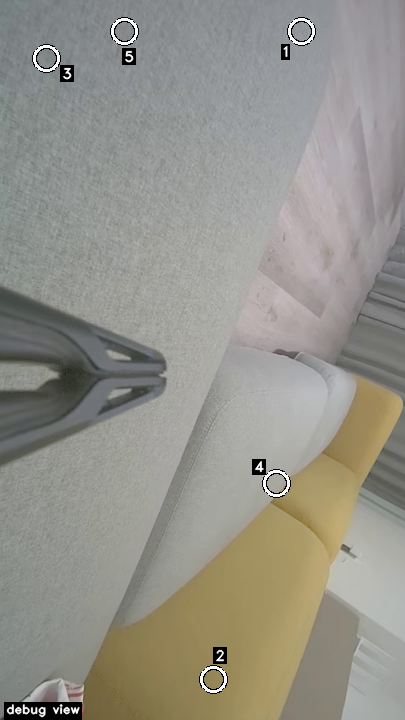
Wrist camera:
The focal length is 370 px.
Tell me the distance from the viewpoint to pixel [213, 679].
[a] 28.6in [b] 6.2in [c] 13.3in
[a]
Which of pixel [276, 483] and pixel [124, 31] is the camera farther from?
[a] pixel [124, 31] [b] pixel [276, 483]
[b]
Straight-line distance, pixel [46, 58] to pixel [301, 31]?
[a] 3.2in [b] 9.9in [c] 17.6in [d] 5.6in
[b]
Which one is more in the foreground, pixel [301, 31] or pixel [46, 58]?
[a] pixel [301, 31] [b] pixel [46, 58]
[b]
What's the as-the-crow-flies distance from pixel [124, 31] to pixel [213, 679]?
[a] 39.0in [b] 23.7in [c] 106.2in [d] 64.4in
[a]
